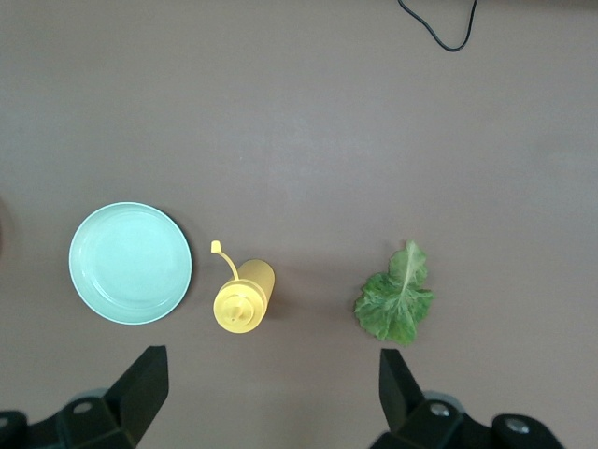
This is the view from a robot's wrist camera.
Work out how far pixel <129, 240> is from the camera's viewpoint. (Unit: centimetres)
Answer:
58.6 cm
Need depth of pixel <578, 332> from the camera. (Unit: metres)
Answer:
0.596 m
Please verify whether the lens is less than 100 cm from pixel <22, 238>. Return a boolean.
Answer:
true
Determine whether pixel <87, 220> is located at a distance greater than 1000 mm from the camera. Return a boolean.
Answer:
false
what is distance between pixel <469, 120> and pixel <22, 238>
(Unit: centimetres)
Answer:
75.7 cm
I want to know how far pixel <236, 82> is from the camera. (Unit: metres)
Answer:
0.572 m
